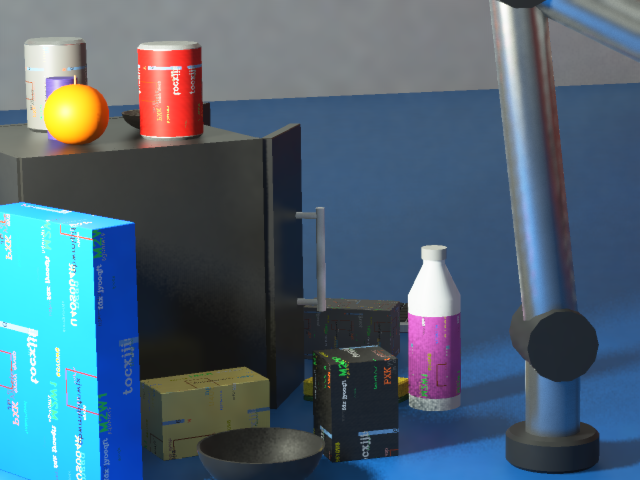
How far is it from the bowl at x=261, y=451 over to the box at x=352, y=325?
0.5 metres

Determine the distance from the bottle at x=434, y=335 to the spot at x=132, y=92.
3.4 metres

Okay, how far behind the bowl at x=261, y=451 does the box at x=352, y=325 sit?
0.5 metres

